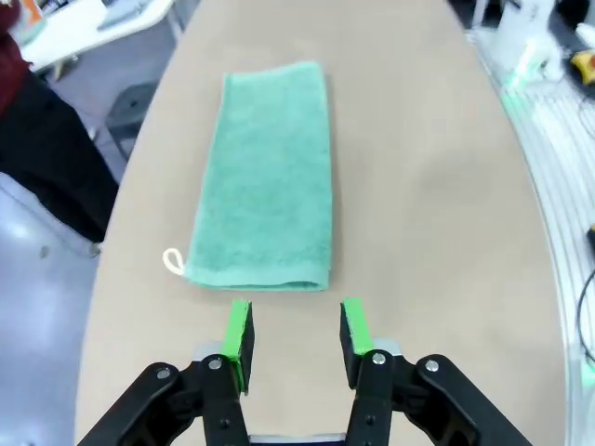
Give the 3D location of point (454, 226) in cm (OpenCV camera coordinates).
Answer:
(18.7, -0.3, 37.2)

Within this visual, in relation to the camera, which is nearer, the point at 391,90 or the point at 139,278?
the point at 139,278

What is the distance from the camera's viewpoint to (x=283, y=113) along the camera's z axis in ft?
1.58

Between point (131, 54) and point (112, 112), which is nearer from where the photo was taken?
point (112, 112)

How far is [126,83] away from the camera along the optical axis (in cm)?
208.7

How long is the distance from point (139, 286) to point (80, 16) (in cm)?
122.4

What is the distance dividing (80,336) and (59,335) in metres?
0.16

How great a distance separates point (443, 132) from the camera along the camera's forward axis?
431 millimetres

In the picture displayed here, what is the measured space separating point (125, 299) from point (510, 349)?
18.21 inches

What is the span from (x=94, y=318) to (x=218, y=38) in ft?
1.88

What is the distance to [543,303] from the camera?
313 mm

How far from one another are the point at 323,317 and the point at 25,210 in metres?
2.30

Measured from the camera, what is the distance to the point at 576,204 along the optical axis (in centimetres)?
49.7

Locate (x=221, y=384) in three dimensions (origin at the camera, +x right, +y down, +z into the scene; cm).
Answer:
(-2.3, 4.7, 9.4)

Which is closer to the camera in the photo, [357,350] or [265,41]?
[357,350]

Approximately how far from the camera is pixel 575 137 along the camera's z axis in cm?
55.8

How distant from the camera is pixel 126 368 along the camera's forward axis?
13.64 inches

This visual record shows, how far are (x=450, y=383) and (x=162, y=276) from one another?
0.37 meters

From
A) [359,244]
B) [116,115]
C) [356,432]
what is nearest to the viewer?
[356,432]

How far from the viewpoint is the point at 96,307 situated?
38.7 cm

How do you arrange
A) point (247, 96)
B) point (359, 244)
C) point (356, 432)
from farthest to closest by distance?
point (247, 96) > point (359, 244) > point (356, 432)

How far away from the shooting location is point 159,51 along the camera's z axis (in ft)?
7.22

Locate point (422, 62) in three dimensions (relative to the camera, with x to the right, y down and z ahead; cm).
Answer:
(21.4, -28.2, 49.9)
